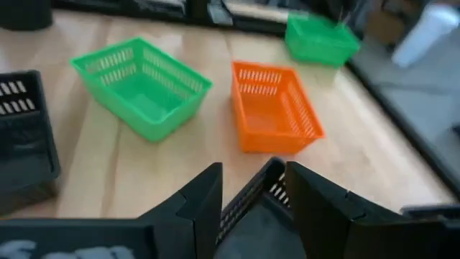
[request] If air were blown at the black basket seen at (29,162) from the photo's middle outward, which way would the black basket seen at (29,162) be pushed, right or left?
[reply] left
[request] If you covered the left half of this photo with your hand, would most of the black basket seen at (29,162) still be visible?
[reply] no
